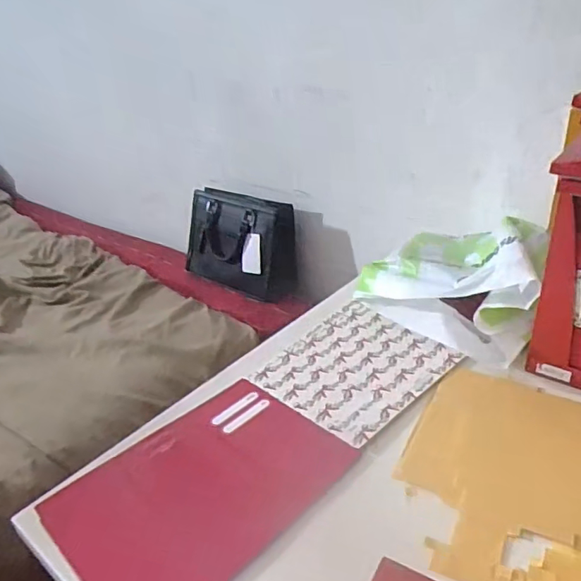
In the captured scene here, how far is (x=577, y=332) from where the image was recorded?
1.887ft

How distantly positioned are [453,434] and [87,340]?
26.88 inches

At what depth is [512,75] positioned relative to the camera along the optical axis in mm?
776

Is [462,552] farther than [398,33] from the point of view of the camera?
No

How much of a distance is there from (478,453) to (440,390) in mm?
94

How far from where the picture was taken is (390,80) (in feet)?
2.98

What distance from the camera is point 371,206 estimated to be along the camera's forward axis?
1.03 meters

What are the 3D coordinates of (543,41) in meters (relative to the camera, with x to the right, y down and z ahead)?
(0.354, -0.347, 0.729)

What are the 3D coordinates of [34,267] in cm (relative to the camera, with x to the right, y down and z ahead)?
(-59.7, -5.3, 121.7)

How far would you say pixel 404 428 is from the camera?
563 millimetres

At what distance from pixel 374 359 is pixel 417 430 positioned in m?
0.13

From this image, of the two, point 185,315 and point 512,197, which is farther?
point 185,315

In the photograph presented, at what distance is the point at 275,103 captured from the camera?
41.07 inches

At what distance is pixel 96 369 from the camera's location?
0.89 meters

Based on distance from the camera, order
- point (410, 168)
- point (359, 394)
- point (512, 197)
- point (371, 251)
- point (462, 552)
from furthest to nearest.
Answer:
point (371, 251) → point (410, 168) → point (512, 197) → point (359, 394) → point (462, 552)

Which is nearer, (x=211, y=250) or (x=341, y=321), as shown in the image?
(x=341, y=321)

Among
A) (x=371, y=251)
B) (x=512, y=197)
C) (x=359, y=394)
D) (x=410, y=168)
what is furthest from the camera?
(x=371, y=251)

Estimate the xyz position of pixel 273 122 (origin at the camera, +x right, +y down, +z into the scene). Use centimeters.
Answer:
(-3.4, -34.3, 106.5)

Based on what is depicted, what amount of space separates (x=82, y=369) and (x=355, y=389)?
50.3 centimetres

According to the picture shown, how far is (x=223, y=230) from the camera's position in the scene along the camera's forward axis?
1.13 metres

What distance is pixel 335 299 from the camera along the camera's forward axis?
821 millimetres

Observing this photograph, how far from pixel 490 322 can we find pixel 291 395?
25.5 centimetres

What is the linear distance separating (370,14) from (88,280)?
760 mm
